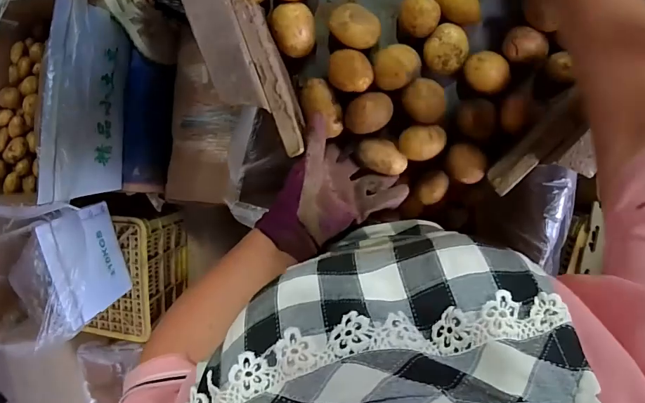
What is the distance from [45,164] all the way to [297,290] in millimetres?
619

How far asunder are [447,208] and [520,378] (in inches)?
21.95

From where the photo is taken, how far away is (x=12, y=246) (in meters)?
0.79

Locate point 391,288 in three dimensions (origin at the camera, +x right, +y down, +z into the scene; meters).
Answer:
(0.041, 0.052, 0.256)

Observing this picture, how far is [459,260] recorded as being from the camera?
0.25m

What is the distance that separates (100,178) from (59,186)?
0.471 ft

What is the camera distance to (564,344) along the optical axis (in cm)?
17.8

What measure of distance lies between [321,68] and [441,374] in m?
0.36

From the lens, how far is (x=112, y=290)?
98.3cm

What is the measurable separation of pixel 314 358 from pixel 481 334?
84mm

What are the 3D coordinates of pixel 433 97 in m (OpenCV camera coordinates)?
(0.112, -0.109, 0.431)

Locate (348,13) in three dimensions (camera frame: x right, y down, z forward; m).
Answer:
(0.023, -0.187, 0.403)

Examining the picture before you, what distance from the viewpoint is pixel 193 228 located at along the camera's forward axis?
1429mm

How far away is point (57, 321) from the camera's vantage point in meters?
0.76

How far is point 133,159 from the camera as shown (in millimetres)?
923

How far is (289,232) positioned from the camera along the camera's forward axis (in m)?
0.40

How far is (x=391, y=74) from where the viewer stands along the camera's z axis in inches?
16.60

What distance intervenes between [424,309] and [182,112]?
76.0 cm
